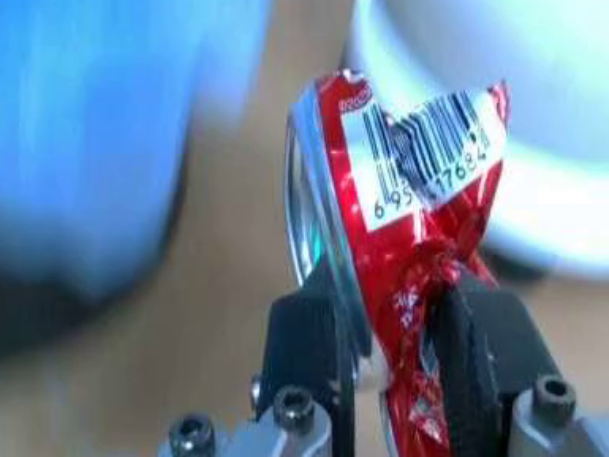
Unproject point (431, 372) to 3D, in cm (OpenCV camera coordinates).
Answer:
(3.0, 2.6, 11.9)

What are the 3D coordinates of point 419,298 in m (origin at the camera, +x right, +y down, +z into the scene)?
(0.026, 0.012, 0.115)

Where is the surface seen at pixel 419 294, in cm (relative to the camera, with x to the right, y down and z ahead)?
(2.6, 1.1, 11.5)

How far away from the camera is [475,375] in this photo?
9.5 centimetres

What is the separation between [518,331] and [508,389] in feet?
0.046

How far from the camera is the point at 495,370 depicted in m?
0.092

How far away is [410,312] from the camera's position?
11.5 centimetres

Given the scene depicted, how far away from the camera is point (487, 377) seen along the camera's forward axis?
0.092 metres

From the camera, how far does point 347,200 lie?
11.3 cm

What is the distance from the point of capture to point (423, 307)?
11.6 centimetres

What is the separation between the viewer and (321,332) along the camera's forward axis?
105mm

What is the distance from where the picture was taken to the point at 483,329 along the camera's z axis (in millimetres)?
100

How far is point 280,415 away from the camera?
86 millimetres
